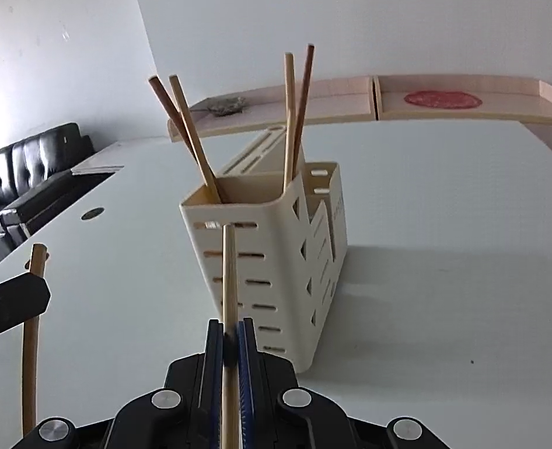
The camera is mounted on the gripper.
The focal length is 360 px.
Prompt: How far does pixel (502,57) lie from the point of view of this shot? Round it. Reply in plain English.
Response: The distance from the camera to pixel (502,57) is 45 inches.

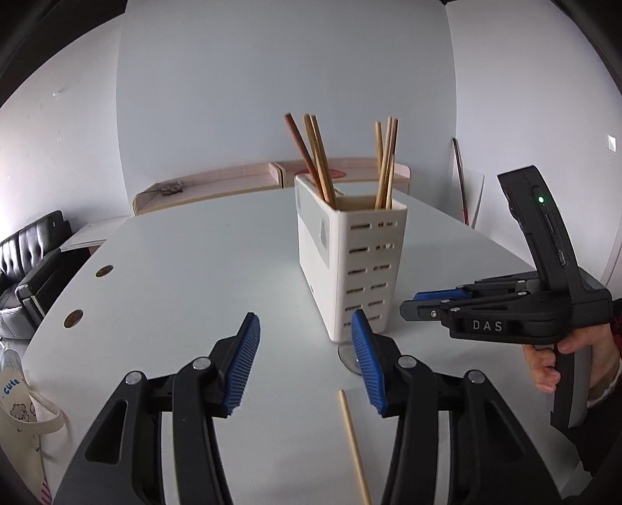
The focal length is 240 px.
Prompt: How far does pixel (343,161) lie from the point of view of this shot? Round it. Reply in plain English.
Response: The distance from the camera to pixel (343,161) is 60 inches.

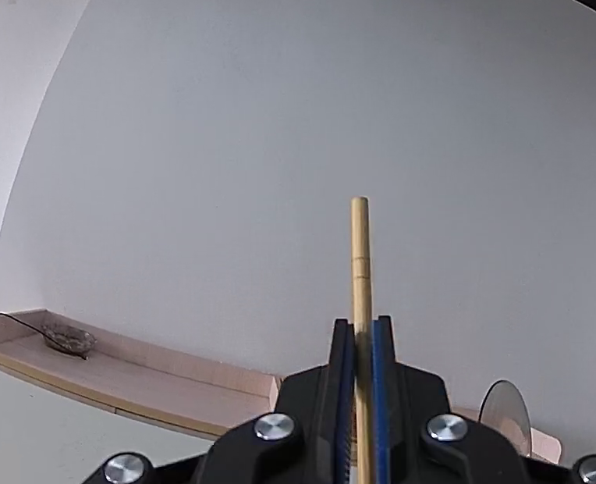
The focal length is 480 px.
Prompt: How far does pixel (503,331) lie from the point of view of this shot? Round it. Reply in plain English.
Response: The distance from the camera to pixel (503,331) is 58 inches.

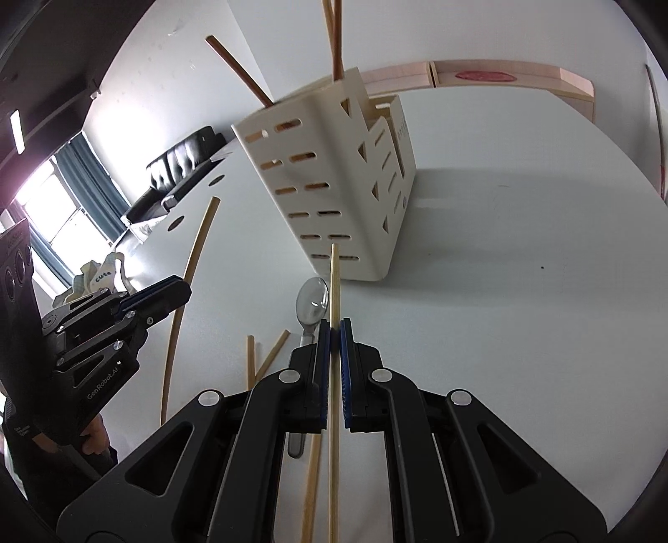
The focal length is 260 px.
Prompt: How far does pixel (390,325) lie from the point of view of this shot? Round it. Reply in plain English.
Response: The distance from the camera to pixel (390,325) is 8 inches.

